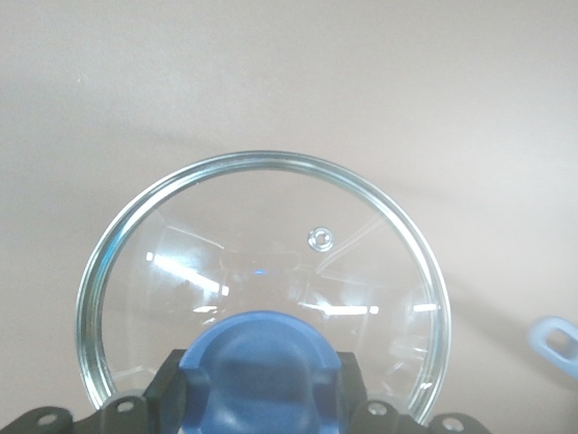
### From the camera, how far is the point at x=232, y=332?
Around 14 centimetres.

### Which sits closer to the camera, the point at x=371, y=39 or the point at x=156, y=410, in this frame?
The point at x=156, y=410.

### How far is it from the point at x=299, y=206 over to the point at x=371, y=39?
Around 15 centimetres.

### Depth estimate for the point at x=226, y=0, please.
Around 34 centimetres.

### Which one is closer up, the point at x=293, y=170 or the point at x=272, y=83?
The point at x=293, y=170.

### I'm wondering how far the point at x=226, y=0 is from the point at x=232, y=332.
Around 30 centimetres.

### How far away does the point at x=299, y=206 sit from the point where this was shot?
Around 34 centimetres.

